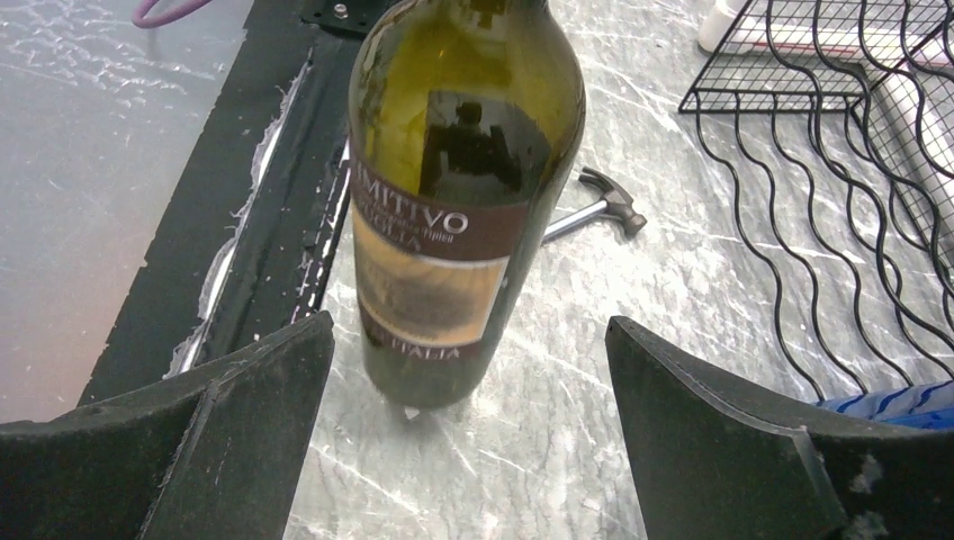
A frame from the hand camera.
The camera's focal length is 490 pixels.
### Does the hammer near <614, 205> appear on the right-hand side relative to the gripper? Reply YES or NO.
YES.

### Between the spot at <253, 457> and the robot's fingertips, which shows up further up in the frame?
In the frame, the robot's fingertips appear further up.

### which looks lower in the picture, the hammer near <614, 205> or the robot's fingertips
The robot's fingertips are lower in the picture.

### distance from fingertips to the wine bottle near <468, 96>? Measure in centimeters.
6.7 centimeters from the fingertips.

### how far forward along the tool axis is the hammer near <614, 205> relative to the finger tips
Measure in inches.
8.0 inches in the pointing direction.

